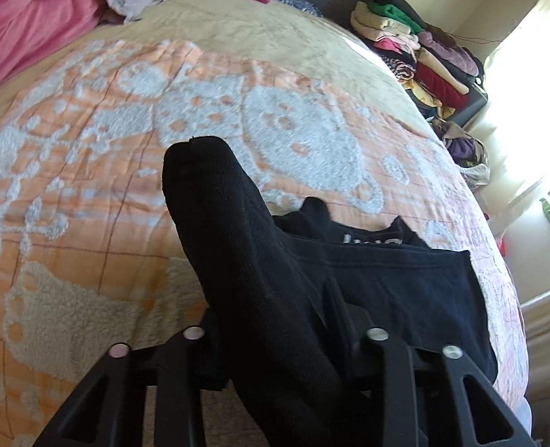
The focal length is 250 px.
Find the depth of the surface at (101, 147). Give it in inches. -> Around 7.5 in.
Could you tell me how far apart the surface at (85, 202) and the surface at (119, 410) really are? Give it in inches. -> Looks like 6.7 in.
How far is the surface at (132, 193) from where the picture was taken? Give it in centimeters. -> Maybe 17.9 cm.
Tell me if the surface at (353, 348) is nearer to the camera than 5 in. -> Yes.
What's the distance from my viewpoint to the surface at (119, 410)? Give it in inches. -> Roughly 1.6 in.
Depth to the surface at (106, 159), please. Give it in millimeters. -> I'd say 185 mm.
